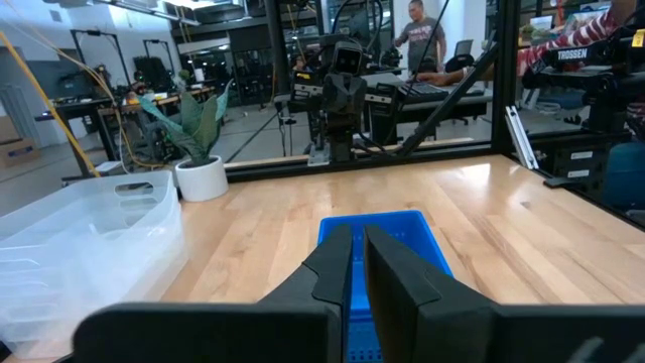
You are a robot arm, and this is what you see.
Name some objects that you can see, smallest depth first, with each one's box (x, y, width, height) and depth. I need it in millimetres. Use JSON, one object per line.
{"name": "clear plastic bin", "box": [0, 171, 187, 188], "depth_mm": 282}
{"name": "blue plastic basket", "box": [317, 211, 136, 151], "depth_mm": 367}
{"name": "green potted plant", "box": [139, 92, 89, 110], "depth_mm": 664}
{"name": "white plant pot", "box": [175, 156, 53, 46], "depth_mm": 674}
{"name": "cardboard box", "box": [0, 116, 20, 27], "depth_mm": 4689}
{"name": "cardboard box", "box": [0, 138, 39, 30], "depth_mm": 4744}

